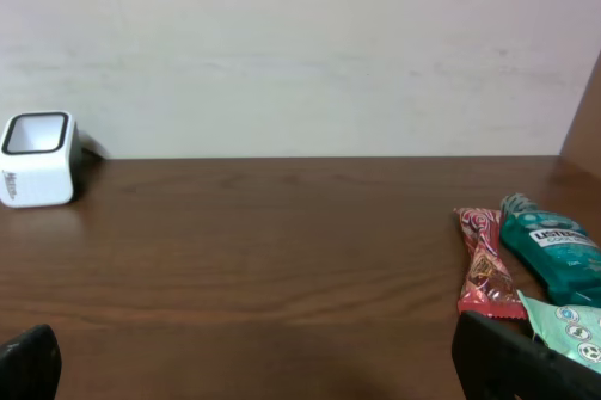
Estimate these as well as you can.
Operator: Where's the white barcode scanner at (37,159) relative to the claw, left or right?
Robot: I'm going with left.
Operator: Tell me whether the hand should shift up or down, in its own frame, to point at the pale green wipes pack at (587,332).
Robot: Shift down.
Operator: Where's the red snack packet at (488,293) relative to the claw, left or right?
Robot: I'm going with right.
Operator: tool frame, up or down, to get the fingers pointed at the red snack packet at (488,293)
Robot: Shift down.
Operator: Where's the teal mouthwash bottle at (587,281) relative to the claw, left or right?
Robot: I'm going with right.
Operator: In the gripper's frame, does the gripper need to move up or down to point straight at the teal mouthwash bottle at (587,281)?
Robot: Shift down.
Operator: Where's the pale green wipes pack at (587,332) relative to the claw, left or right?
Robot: I'm going with right.
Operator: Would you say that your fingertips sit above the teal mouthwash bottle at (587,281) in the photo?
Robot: No.
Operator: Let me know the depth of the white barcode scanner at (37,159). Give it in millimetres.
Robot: Its depth is about 453 mm.
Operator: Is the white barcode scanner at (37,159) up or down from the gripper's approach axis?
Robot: It's down.
